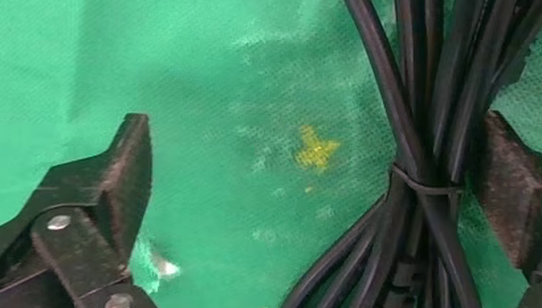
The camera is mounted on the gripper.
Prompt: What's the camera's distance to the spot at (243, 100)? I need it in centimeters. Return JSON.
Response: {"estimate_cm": 18.0}

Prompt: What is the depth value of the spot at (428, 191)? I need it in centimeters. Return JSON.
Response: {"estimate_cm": 14.0}

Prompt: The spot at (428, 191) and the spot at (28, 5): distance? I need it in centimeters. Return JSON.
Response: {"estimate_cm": 15.0}

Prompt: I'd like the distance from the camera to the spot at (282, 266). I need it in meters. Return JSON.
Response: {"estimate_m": 0.190}

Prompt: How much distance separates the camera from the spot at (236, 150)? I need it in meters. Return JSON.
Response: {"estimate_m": 0.185}

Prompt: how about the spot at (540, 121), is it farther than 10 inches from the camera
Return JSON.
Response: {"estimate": false}

